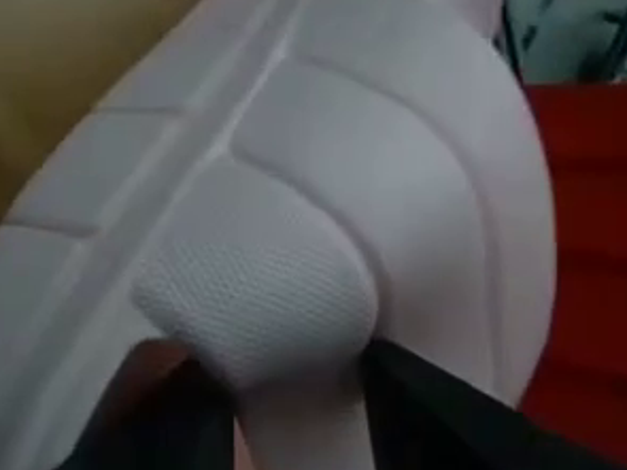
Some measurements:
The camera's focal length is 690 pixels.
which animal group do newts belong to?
Amphibians
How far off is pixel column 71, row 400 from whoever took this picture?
About 77 mm.
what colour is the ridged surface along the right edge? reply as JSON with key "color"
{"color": "red"}
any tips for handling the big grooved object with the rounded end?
Keep a steady, moderate grip and move it slowly so it doesn't twist or slip.
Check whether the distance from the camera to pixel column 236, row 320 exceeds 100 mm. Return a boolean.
False
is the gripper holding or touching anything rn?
Yes, it seems to have a white piece with a fine woven-looking texture between its dark fingers.
